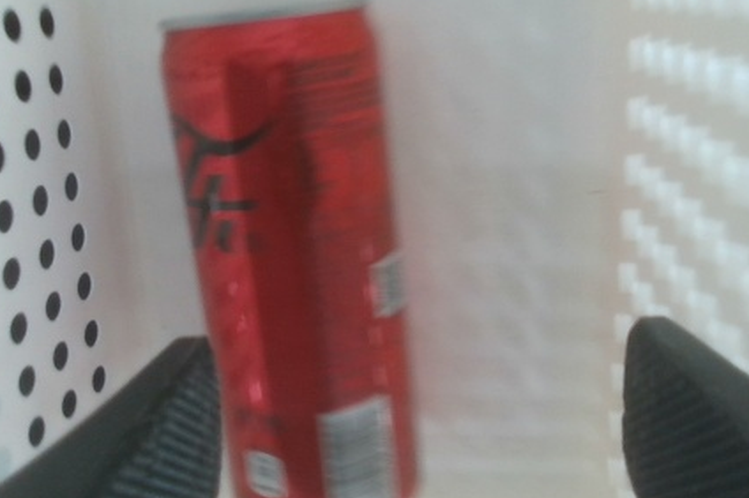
<question>what depth is the can at [336, 285] at
[centimetres] Answer in a sentence.</question>
<answer>I'd say 19.2 centimeters.</answer>
<question>Compared with the jaws, is the can at [336, 285] on the left or the right? Tell me briefly.</question>
<answer>Left, that's it.</answer>
